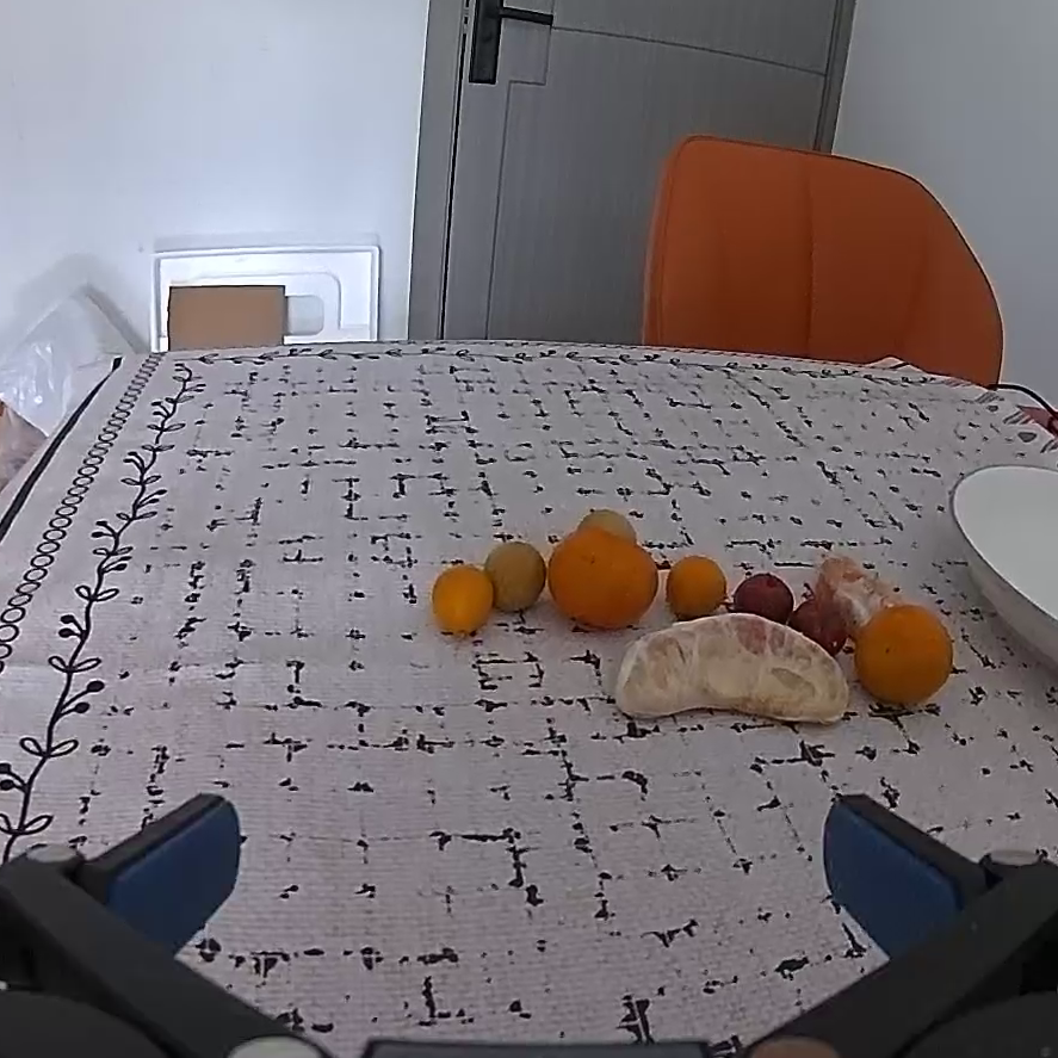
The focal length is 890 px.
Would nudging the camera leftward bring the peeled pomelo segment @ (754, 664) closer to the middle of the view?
no
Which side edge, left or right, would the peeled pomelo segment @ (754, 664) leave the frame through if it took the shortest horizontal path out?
right
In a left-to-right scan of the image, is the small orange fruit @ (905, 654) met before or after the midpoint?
after
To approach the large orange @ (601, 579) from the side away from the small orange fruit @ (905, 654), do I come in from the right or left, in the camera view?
left
